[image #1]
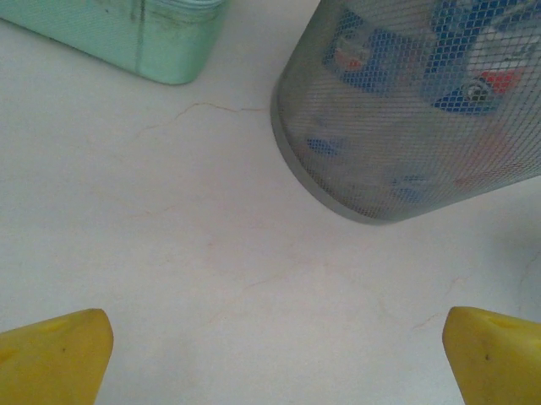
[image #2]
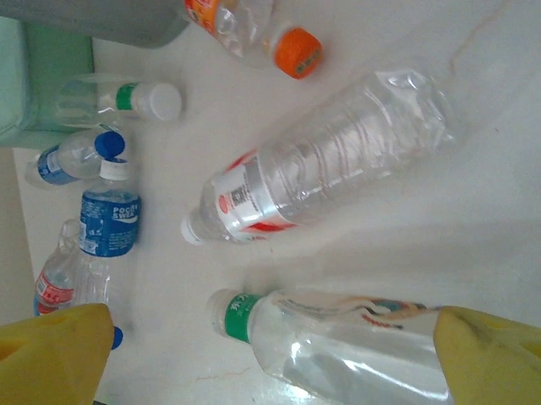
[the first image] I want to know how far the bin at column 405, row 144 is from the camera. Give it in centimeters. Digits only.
22.4
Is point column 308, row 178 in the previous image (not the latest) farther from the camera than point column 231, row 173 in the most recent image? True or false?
True
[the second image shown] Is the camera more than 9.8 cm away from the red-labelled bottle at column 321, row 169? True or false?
True
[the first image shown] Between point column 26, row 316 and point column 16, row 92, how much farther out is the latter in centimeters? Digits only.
4.2
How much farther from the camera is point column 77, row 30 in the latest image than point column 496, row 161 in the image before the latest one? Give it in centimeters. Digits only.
10.6
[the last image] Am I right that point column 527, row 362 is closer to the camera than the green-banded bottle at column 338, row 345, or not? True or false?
True
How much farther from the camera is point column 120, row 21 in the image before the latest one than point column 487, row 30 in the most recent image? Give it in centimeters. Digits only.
4.8
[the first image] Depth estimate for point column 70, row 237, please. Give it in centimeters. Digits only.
21.9
